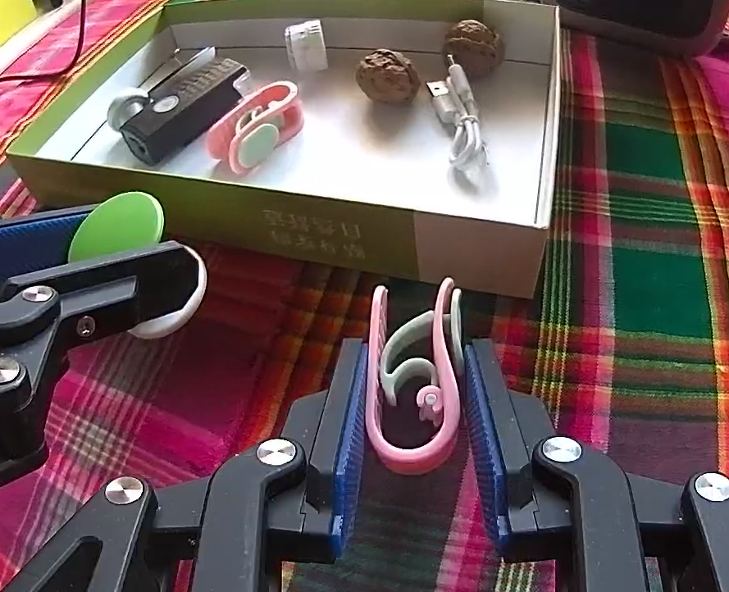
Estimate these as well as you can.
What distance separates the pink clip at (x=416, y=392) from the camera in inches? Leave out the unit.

4.7

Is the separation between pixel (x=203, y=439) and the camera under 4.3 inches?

no

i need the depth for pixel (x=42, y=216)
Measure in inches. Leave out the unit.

4.9

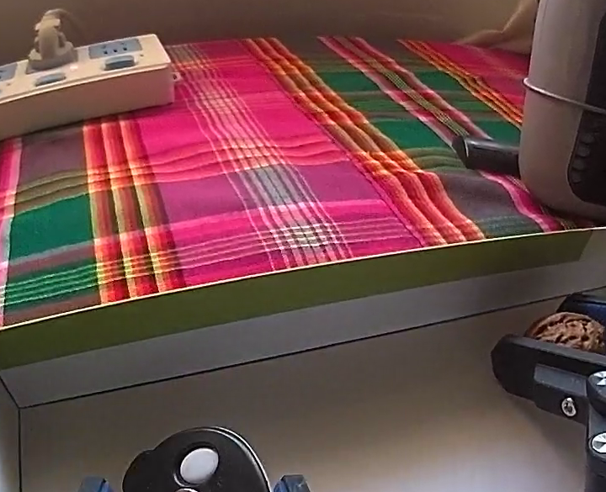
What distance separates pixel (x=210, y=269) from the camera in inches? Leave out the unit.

7.2

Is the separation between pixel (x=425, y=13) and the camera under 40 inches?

yes

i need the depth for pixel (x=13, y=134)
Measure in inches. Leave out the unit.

10.2

